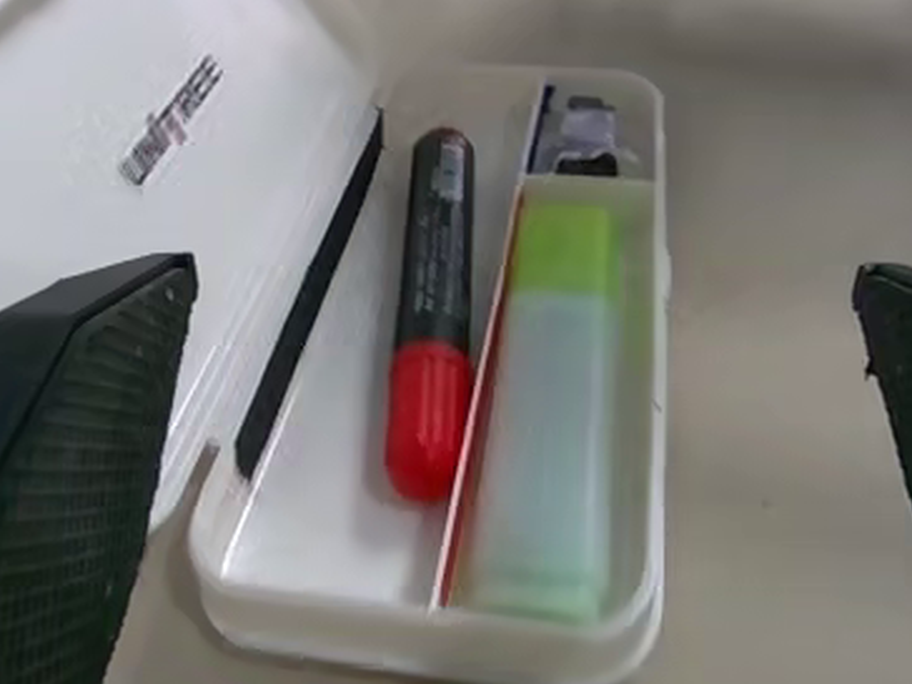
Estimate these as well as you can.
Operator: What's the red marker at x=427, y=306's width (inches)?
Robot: 0.7 inches
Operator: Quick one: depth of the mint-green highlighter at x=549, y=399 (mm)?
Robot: 210 millimeters
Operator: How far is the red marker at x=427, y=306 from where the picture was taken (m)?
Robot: 0.227 meters
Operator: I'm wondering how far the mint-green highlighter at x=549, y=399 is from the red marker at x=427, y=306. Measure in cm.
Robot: 3.7 centimeters
